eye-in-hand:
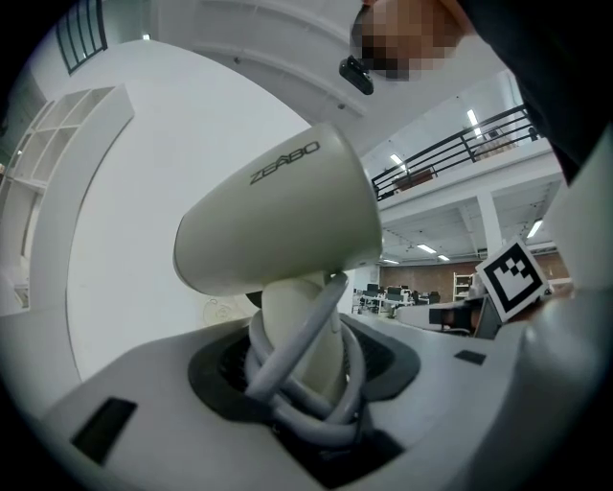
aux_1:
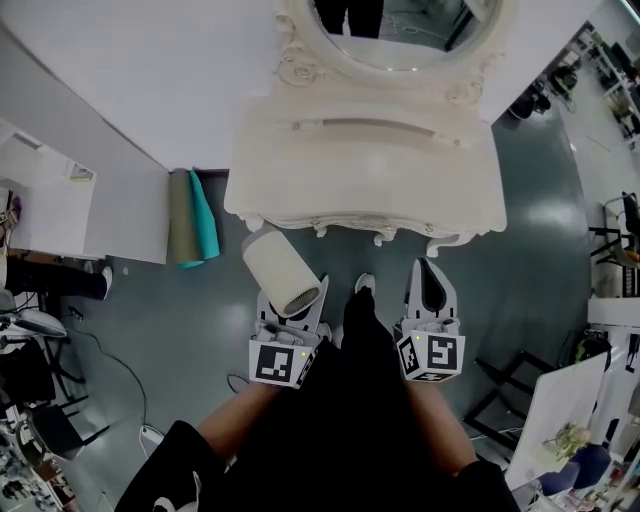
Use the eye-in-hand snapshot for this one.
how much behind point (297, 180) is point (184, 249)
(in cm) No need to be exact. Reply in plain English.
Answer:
Point (184, 249) is farther by 3 cm.
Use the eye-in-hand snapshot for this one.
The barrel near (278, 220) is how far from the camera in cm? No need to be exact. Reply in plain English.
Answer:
Approximately 7 cm.
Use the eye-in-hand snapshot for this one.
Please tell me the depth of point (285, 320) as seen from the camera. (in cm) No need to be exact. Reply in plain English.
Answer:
Somewhere near 8 cm.
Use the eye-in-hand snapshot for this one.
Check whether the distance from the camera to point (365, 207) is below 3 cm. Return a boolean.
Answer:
False
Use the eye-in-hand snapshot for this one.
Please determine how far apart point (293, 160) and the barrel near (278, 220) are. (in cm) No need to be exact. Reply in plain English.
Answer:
That's roughly 3 cm.
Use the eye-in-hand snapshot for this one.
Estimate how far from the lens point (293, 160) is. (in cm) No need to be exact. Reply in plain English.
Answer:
It's roughly 7 cm from the lens.
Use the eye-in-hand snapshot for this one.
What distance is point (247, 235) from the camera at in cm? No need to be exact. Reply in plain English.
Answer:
Roughly 8 cm.
